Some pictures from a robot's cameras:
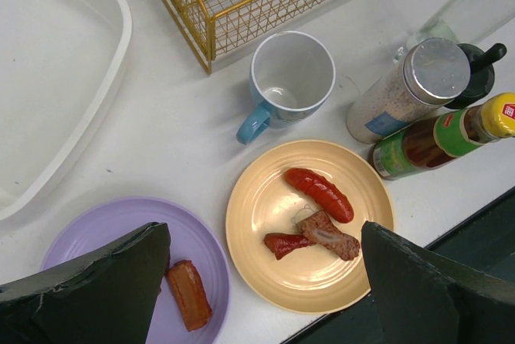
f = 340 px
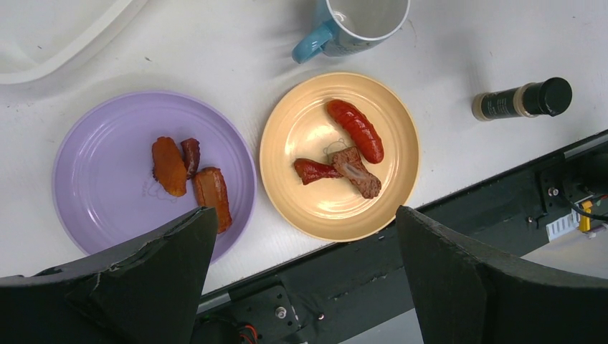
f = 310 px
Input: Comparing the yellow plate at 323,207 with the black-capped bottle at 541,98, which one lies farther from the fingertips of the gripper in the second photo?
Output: black-capped bottle
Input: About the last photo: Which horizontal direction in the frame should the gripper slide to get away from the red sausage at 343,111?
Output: left
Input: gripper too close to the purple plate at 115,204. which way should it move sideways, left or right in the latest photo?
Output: right
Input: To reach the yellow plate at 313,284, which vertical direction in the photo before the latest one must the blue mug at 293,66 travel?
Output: down
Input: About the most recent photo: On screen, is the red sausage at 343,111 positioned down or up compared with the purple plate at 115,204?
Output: up
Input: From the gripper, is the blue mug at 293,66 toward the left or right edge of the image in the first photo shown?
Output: right
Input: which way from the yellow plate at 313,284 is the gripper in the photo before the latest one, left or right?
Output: left
